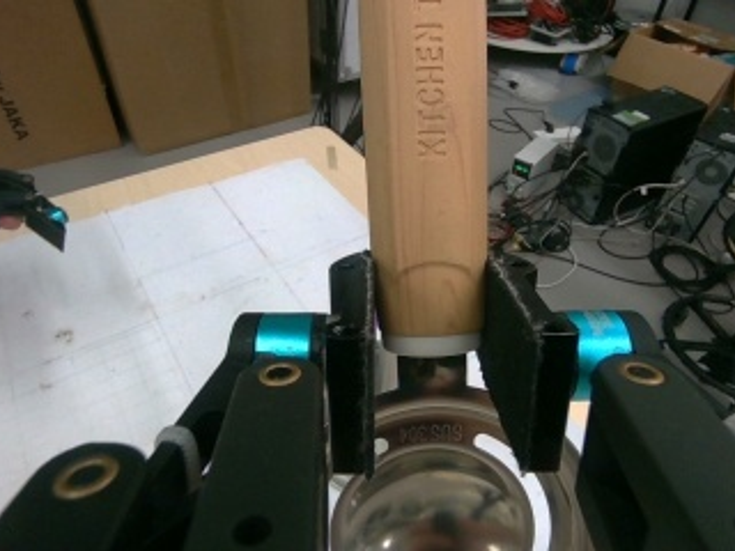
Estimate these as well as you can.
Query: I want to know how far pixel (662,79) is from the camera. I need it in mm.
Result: About 2194 millimetres
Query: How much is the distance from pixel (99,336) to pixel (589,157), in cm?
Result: About 151.6 centimetres
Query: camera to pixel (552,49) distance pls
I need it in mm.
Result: About 2477 millimetres
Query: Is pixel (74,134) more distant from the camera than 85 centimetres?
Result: Yes
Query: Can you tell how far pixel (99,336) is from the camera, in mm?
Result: About 464 millimetres
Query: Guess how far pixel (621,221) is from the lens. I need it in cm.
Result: About 163.7 centimetres
